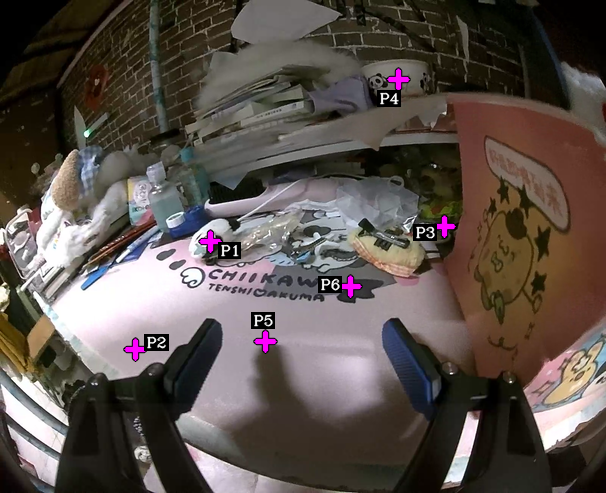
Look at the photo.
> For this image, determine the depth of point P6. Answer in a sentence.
The scene depth at point P6 is 177 mm.
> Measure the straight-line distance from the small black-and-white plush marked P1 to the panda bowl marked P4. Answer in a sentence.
In the real scene, the small black-and-white plush marked P1 and the panda bowl marked P4 are separated by 328 mm, point to point.
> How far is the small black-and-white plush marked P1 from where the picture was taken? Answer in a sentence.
The estimated depth of the small black-and-white plush marked P1 from the camera is 210 mm.
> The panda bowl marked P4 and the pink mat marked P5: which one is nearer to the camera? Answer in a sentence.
Comparing the panda bowl marked P4 with the pink mat marked P5, the nearer to the camera is the pink mat.
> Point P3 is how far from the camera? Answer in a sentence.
The camera's distance to point P3 comes out to 220 mm.
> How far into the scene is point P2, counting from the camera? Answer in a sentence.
The range from the camera to point P2 is 141 mm.
